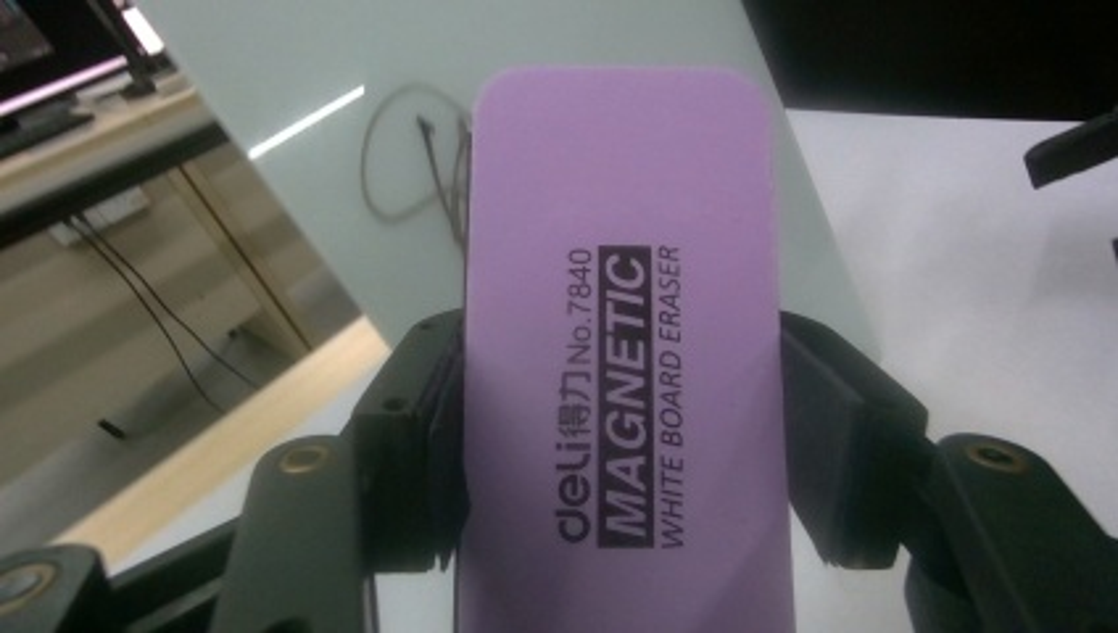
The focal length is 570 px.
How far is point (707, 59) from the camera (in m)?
0.251
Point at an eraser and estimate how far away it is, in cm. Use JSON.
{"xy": [626, 534], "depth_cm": 8.4}
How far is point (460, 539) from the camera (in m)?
0.085
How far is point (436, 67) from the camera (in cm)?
17.8
